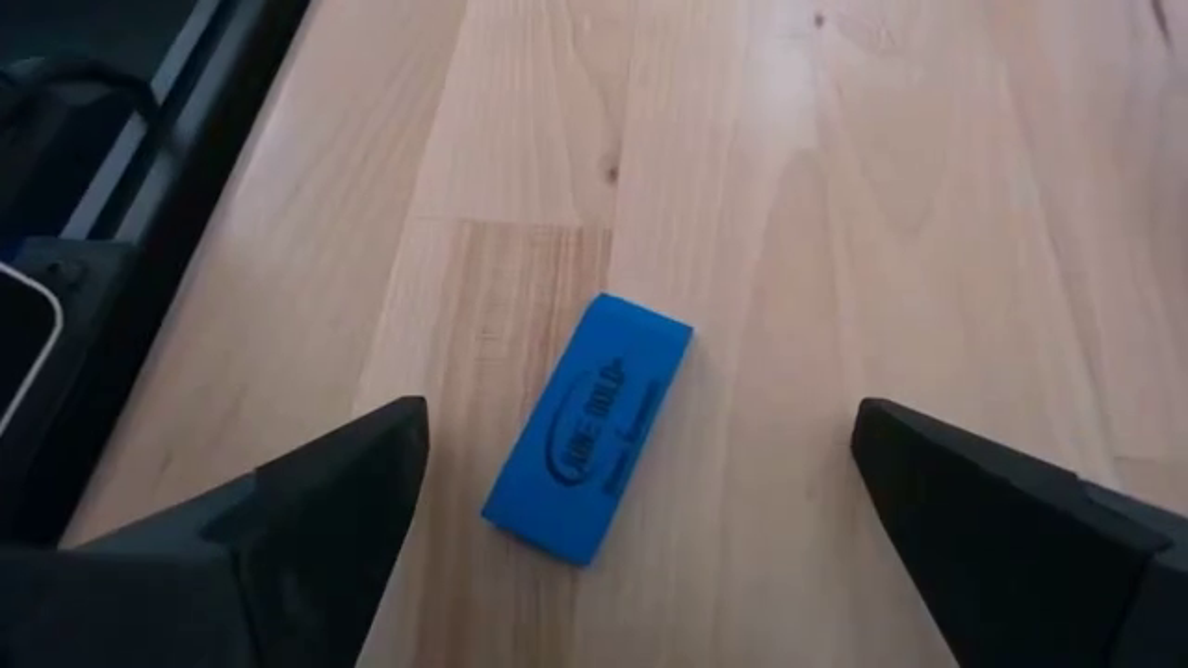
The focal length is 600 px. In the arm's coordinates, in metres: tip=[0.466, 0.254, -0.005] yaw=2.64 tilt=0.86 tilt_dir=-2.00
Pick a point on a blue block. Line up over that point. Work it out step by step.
Blue block: pixel (589, 427)
Where the gripper would land: (649, 435)
Offset right in the image ~ -0.009 m
Offset up in the image ~ -0.002 m
Image right, in the arm's axes = (cos(yaw), sin(yaw)) = (cos(2.64), sin(2.64)) = (-0.877, 0.481)
Image up, in the arm's axes = (-sin(yaw), cos(yaw)) = (-0.481, -0.877)
Move = offset right * image right + offset up * image up = -0.009 * (-0.877, 0.481) + (-0.002) * (-0.481, -0.877) = (0.009, -0.003) m
New position = tip + move = (0.466, 0.254) + (0.009, -0.003) = (0.475, 0.251) m
Distance to move = sqrt(0.009**2 + (-0.003)**2) = 0.009 m
Lined up already (within 0.02 m)? 0.009 < 0.02, so yes
